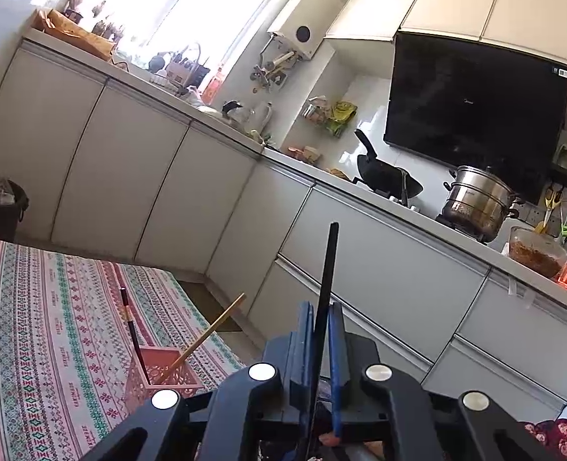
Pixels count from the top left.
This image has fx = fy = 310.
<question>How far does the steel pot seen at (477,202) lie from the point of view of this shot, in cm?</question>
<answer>97.4</answer>
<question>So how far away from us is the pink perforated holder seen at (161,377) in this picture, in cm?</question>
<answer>35.7</answer>
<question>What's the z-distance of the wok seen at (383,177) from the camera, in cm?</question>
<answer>122.4</answer>
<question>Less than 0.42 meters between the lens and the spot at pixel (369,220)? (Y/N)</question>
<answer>N</answer>
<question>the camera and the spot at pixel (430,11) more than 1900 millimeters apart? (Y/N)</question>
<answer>N</answer>
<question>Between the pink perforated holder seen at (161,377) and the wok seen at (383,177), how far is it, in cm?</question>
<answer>111.8</answer>
